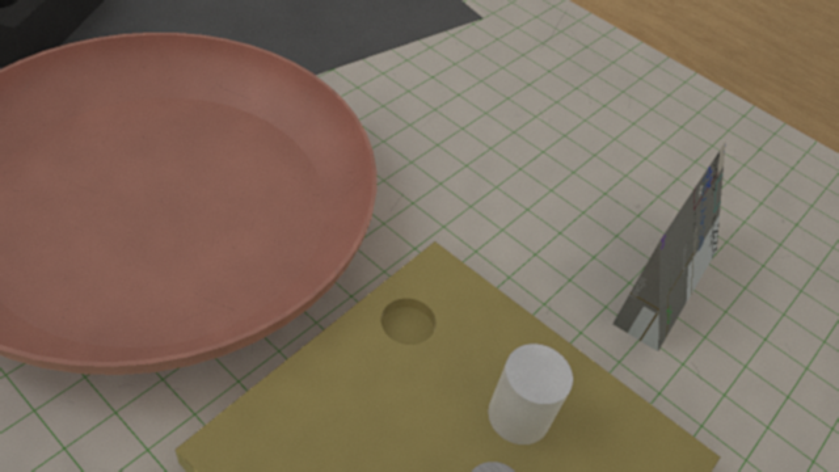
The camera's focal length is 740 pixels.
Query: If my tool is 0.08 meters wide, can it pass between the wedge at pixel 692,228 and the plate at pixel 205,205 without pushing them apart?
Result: yep
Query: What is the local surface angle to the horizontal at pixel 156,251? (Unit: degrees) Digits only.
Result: 0
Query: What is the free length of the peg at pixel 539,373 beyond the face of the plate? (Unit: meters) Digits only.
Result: 0.04
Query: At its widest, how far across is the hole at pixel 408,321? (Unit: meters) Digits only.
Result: 0.03
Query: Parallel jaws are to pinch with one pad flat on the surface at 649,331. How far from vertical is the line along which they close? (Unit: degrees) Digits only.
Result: 90
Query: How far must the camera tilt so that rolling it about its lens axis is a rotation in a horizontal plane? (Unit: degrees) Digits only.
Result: 41
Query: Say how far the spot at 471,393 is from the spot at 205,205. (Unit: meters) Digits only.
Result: 0.17
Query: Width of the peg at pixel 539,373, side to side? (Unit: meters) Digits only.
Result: 0.03
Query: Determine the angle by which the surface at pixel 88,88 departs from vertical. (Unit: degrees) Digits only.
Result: 55
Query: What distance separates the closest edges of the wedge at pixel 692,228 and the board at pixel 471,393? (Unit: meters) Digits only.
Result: 0.04
